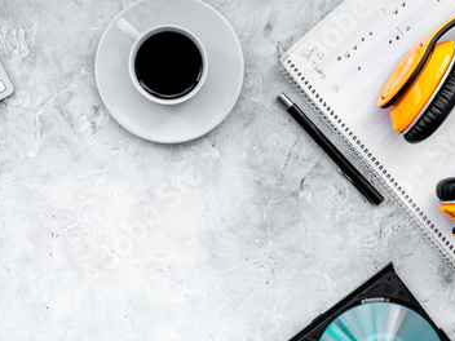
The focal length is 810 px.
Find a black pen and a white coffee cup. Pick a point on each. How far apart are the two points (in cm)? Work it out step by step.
Black pen: at (332, 153), depth ≈ 72.5 cm
White coffee cup: at (136, 49), depth ≈ 68.0 cm
Difference across the image ≈ 19.3 cm
Depth difference = 72.5 - 68.0 = 4.5 cm
Straight-line distance = sqrt(difference across the image^2 + depth difference^2) = sqrt(19.3^2 + 4.5^2) = 19.8 cm
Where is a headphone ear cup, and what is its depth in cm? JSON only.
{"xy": [445, 97], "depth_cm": 65.9}
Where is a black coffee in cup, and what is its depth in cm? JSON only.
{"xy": [168, 65], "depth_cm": 69.1}
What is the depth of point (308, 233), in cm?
74.0
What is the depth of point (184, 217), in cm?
73.7
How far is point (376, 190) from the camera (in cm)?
73.2
